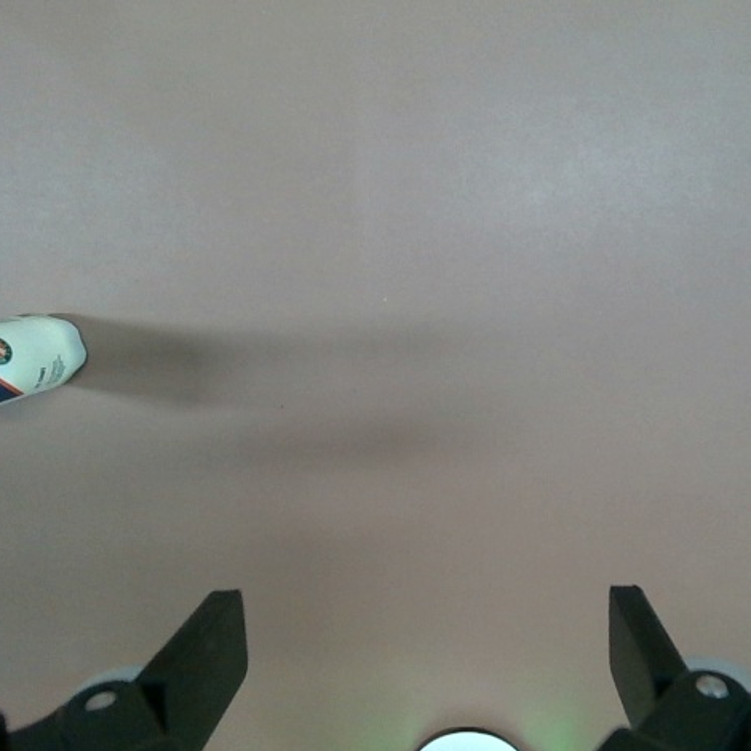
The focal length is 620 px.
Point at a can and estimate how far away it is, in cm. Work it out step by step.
Position in the image: (15, 365)
Opposite edges: (9, 320), (22, 395)
Size in the image = √((22 - 9)² + (395 - 320)²) = 76 px
Real size ≈ 6.9 cm
Distance = focal length × real size / size in the image = 620 × 6.9 / 76 = 56.3 cm
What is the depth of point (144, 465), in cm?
64.9
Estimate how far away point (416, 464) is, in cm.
64.3
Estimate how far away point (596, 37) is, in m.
0.555
